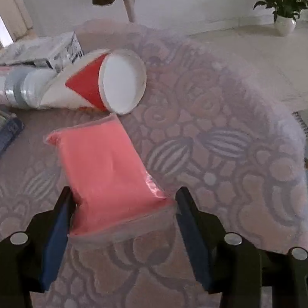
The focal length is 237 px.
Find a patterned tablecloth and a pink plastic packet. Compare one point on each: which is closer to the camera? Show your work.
Patterned tablecloth: at (204, 125), depth ≈ 16.4 cm
Pink plastic packet: at (106, 175), depth ≈ 11.2 cm
Depths: 11.2 < 16.4
Closer: pink plastic packet
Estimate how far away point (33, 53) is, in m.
0.244
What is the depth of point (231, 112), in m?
0.166
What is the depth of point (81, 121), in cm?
19.9
